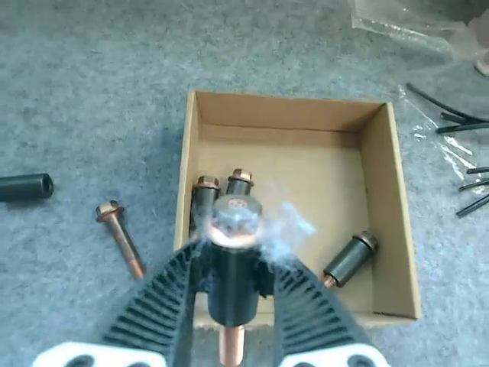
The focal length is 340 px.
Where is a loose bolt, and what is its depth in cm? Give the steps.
Pixel: (121, 238)
Opposite edges: (106, 203), (131, 272)
Apparent size = sqrt((131 - 106)**2 + (272 - 203)**2) = 73 px
Actual size ~ 5.3 cm
Distance = focal length * actual size / apparent size = 340 * 5.3 / 73 = 24.7 cm
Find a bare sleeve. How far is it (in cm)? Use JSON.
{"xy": [24, 187], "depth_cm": 24.5}
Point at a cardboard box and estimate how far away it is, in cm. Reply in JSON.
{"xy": [286, 114], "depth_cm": 27.4}
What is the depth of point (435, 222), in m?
0.288
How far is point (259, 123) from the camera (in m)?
0.287
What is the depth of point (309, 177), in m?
0.286
